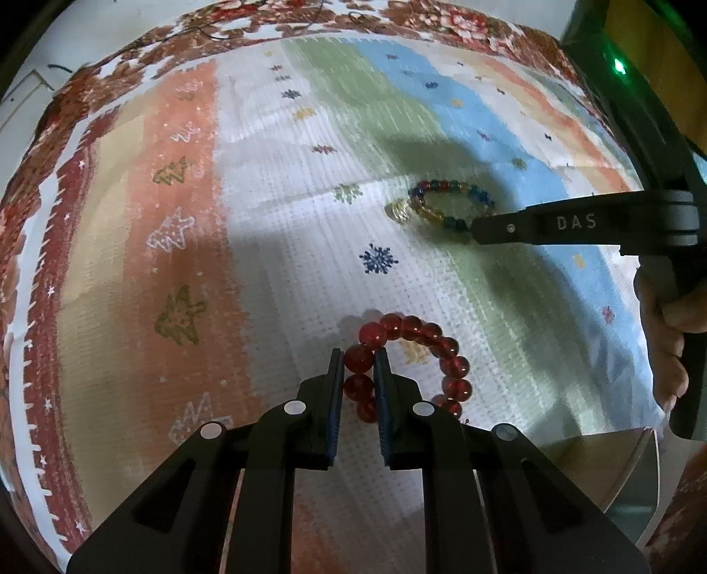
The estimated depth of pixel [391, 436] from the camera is 67 mm.
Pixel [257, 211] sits 174 mm from the camera.
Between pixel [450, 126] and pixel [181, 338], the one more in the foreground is pixel [181, 338].
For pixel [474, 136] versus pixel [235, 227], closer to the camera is pixel [235, 227].
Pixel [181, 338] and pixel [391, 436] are 134 mm apart.
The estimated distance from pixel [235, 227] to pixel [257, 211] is 19 mm.
